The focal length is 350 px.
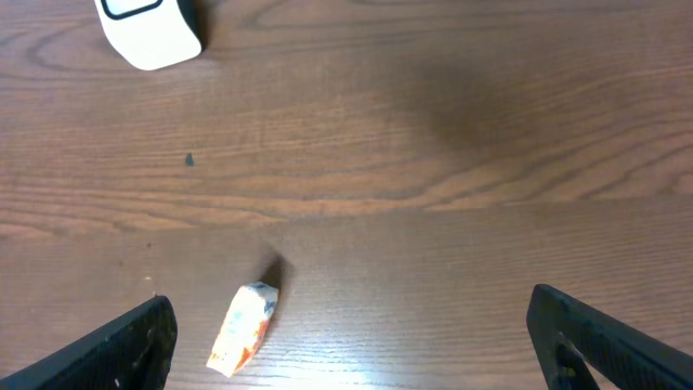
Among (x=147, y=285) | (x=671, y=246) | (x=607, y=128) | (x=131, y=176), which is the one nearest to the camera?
(x=671, y=246)

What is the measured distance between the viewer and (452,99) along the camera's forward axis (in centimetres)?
36.7

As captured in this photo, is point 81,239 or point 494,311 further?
point 81,239

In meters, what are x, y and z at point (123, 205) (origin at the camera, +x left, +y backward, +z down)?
(0.252, -0.401, 0.014)

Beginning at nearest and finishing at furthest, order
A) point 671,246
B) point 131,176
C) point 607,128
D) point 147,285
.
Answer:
1. point 671,246
2. point 607,128
3. point 147,285
4. point 131,176

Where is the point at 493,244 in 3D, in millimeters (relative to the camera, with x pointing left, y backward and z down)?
(-142, -333, 48)

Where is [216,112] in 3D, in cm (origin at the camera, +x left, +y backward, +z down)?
(14.8, -40.6, -9.4)

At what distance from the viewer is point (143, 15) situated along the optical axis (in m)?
0.367

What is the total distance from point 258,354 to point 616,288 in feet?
1.109

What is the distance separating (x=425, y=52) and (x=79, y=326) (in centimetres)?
48.2

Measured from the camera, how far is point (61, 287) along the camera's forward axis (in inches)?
15.48

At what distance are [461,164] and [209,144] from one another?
10.89 inches

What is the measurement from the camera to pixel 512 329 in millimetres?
316

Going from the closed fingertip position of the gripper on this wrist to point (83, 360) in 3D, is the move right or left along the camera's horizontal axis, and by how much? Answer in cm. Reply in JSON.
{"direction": "left", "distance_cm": 4.8}

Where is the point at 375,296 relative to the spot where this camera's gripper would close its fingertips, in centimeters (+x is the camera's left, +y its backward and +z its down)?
(-3.1, -24.5, 6.5)

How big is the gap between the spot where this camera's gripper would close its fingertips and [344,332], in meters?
0.262

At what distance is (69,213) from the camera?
41.0 centimetres

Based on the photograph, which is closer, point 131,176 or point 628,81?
point 628,81

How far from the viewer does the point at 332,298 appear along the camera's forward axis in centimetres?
34.6

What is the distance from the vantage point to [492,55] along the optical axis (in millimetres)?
370

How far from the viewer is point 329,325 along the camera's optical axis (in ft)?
1.119

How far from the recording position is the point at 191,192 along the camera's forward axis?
39.1 cm

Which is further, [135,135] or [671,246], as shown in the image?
[135,135]

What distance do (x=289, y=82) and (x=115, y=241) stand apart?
10.49 inches

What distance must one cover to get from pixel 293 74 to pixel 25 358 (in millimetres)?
432

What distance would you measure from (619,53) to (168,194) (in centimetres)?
49.9

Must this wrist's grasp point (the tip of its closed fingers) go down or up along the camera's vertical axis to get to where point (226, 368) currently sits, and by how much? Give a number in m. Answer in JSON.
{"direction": "down", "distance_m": 0.115}
